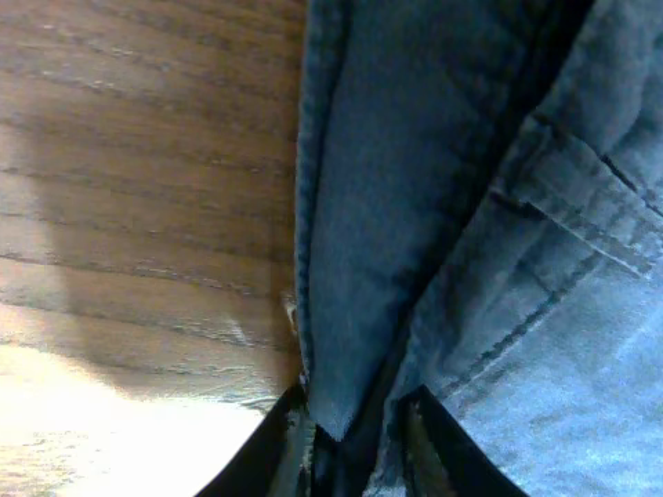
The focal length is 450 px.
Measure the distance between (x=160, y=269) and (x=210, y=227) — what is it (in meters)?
0.012

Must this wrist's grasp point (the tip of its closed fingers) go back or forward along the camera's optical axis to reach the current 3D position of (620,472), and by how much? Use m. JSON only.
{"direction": "forward", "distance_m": 0.027}

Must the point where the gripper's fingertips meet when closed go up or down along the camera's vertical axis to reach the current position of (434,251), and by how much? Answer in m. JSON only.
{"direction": "up", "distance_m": 0.033}

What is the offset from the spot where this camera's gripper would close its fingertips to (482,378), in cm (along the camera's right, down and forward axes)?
(2.8, -0.5, 0.1)

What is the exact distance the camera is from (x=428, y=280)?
0.087m

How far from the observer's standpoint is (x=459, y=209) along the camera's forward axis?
8.3cm

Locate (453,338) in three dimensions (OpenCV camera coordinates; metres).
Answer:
(0.025, 0.019, 0.091)

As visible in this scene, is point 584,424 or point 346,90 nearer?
point 346,90

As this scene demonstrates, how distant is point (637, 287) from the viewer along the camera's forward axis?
3.73 inches

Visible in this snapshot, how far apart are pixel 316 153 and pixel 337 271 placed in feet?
0.071

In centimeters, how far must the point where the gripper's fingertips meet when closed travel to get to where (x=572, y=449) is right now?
6.3

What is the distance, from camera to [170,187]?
0.075 meters

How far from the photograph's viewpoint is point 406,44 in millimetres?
71

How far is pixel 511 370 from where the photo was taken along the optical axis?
96 millimetres

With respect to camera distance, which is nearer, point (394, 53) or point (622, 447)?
point (394, 53)

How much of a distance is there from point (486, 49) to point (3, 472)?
0.119 m

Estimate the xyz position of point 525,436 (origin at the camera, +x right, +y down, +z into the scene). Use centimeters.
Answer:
(4.8, 4.6, 10.7)

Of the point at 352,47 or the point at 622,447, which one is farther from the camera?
the point at 622,447

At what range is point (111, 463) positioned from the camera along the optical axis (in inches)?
3.69

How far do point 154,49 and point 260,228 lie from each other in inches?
1.26

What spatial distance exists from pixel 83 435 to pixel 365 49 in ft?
0.292

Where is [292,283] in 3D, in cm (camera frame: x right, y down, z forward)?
(-0.7, 0.7, 8.6)

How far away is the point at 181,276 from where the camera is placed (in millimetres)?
81

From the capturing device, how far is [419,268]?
8.6cm
